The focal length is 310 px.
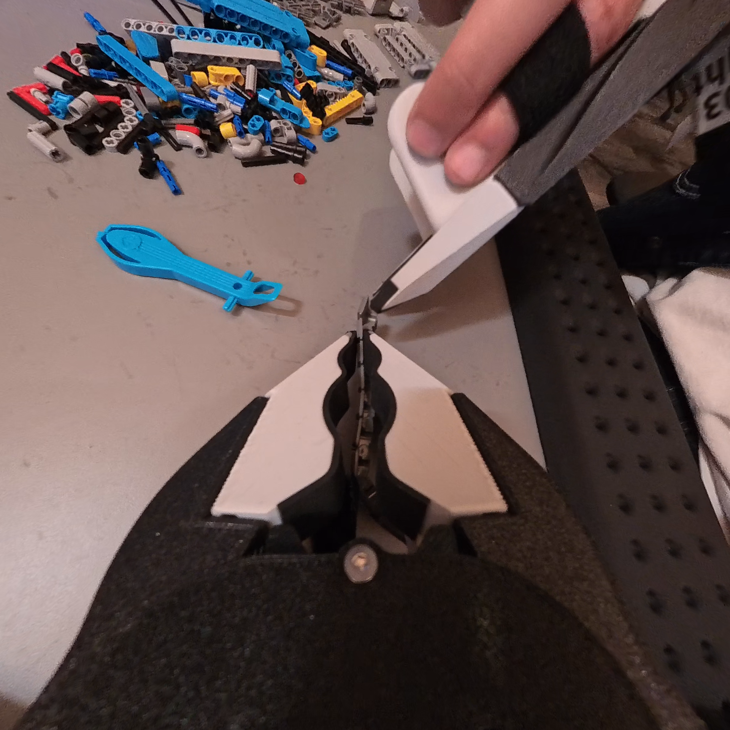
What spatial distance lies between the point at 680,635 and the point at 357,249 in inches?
10.37

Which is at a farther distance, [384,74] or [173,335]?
[384,74]

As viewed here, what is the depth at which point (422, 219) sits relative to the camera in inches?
6.20

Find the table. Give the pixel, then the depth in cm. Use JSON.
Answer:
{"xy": [99, 394], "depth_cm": 13.7}

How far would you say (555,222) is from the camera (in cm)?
24.3

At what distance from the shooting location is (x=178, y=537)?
5.9 cm

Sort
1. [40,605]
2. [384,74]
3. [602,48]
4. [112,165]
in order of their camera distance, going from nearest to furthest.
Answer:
[602,48] → [40,605] → [112,165] → [384,74]

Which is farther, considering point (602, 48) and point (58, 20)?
point (58, 20)

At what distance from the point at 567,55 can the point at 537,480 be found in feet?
0.380

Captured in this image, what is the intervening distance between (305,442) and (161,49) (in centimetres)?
30.5

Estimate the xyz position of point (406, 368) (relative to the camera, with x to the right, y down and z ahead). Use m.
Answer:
(0.015, 0.001, 0.108)

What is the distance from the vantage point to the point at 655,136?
2.266m

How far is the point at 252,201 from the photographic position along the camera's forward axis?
19.9 cm

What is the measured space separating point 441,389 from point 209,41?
11.29 inches

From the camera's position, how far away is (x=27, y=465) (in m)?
0.122

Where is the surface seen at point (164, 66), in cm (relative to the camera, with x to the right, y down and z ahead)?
(-13.2, -19.6, 20.1)

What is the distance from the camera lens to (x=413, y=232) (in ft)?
0.745

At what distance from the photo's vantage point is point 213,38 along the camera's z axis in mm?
209
